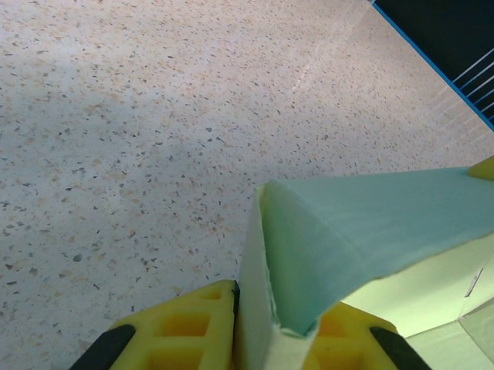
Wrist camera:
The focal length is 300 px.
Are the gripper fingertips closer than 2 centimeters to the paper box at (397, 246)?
No
